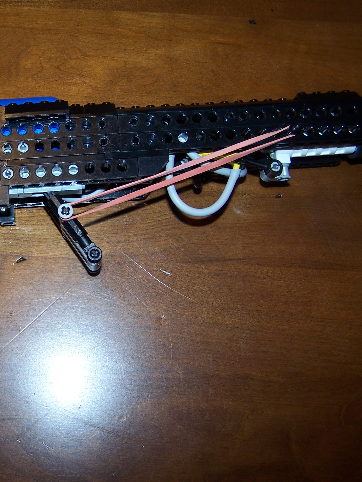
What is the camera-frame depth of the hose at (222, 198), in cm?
36.2
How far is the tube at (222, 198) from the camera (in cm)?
36.2
